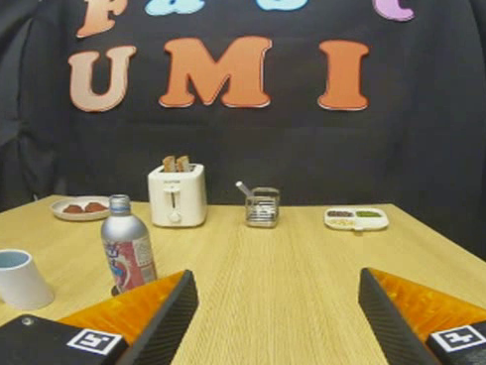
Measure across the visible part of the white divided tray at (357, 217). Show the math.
True span ≈ 16.7 cm
Edges: (323, 218), (388, 220)
Apparent span = √((388 − 323)² + (220 − 218)²) = 65 px
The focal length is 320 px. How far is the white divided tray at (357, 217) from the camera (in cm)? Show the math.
Distance from the camera = focal length × true span ÷ apparent span = 320 × 16.7 ÷ 65 = 82.2 cm
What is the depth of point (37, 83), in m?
0.924
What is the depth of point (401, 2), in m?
0.882
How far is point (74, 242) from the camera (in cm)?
58.9
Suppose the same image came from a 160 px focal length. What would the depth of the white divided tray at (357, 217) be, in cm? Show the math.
Distance from the camera = focal length × true span ÷ apparent span = 160 × 16.7 ÷ 65 = 41.1 cm
